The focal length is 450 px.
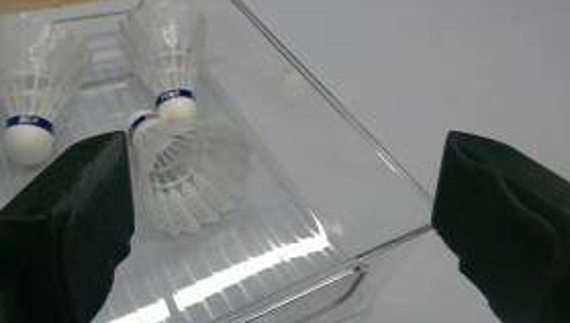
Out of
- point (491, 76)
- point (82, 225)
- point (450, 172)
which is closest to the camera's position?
point (82, 225)

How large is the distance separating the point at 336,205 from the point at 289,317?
0.073m

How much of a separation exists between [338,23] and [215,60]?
14.9 centimetres

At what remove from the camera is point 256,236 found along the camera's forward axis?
0.807 ft

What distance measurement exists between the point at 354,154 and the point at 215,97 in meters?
0.142

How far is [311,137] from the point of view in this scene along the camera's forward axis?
25.2cm

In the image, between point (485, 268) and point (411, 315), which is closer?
point (485, 268)

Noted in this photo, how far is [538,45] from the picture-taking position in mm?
474

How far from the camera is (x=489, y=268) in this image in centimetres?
9.0

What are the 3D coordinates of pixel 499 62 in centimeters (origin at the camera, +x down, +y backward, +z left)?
(-9.3, -43.7, -20.2)

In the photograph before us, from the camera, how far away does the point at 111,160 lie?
90mm

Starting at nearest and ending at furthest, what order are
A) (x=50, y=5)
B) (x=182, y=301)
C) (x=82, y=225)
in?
(x=82, y=225) → (x=182, y=301) → (x=50, y=5)

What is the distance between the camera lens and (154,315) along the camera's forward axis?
20.4 centimetres

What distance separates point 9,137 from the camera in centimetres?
23.2

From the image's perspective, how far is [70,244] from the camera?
7.0cm

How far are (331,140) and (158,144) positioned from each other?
98 mm

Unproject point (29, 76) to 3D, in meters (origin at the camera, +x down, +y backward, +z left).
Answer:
(-0.048, -0.242, 0.145)

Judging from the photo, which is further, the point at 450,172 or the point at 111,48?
the point at 111,48

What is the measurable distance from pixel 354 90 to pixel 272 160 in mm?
112

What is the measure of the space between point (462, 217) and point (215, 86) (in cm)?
25.9

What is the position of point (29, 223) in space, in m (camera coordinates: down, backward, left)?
(0.010, -0.065, 0.040)

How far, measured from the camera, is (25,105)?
0.239m
